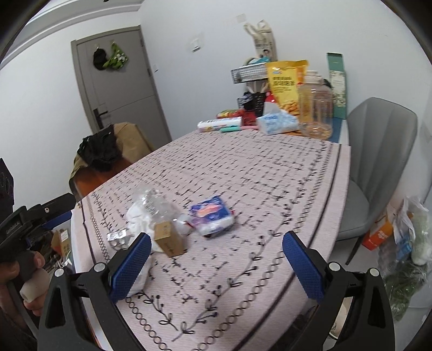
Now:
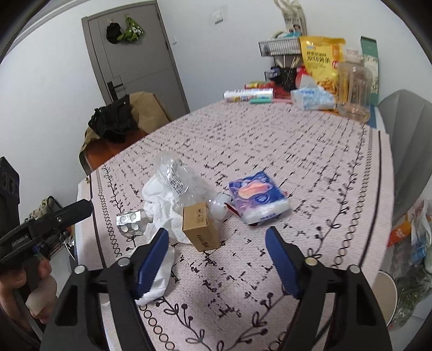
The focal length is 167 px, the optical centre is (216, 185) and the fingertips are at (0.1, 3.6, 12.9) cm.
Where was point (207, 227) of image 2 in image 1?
[170, 238]
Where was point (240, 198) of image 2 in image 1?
[197, 217]
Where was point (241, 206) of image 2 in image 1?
[196, 222]
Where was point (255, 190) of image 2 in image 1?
[209, 210]
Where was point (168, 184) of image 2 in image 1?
[144, 209]
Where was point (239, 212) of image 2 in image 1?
[195, 227]
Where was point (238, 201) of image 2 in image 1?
[195, 219]
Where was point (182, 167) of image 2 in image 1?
[155, 196]
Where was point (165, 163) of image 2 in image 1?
[141, 193]
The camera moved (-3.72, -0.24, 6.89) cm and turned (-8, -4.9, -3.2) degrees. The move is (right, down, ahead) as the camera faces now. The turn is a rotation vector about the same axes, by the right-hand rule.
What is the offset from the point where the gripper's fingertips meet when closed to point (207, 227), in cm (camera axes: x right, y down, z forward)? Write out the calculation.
In image 1: (170, 238)
Lens distortion: too large to triangulate
Depth by eye ≈ 15.1 cm
Right of the camera = (x - centre x) · depth / focal length = (207 - 216) · 15.1 / 167 = -0.8 cm
Down from the camera = (y - centre y) · depth / focal length = (227 - 185) · 15.1 / 167 = 3.8 cm
From the fingertips = (right, down, depth) - fingertips = (-0.8, 3.8, 15.1) - (0.1, 3.6, 12.9) = (-0.9, 0.2, 2.2) cm
Between the fingers? no
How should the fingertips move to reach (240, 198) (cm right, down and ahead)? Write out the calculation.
In image 1: (197, 217)
Lens distortion: small
Corrected for the turn = (197, 217) rotated by (8, 4.9, 3.2) degrees = (210, 192)
Shift in x = 210 - 240 = -30 px
Pixels from centre = 210 - 216 = -6 px
Depth = (focal length · move right - pixels from centre · move ahead) / shift = (167 · (-3.72) - (-6) · 6.89) / (-30) = (-621.24 - (-41.34)) / (-30) = -579.9 / (-30) = 19.3 cm
Right of the camera = (x - centre x) · depth / focal length = (240 - 216) · 19.3 / 167 = 2.8 cm
Down from the camera = (y - centre y) · depth / focal length = (198 - 185) · 19.3 / 167 = 1.5 cm
From the fingertips = (right, down, depth) - fingertips = (2.8, 1.5, 19.3) - (0.1, 3.6, 12.9) = (2.7, -2.1, 6.4) cm
Between the fingers? no
